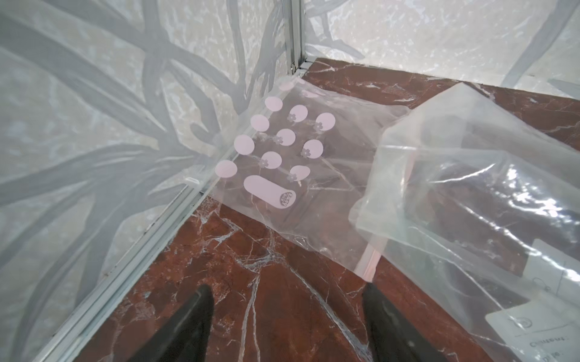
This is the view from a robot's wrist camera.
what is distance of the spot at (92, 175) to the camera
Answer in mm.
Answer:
about 213 mm
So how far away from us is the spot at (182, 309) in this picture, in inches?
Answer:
about 3.1 in
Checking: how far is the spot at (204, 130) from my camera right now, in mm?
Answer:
about 322 mm
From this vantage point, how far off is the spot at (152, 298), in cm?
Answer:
about 19.0 cm
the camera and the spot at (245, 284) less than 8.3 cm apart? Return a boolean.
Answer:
false
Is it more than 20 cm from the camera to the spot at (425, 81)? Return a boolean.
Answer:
true
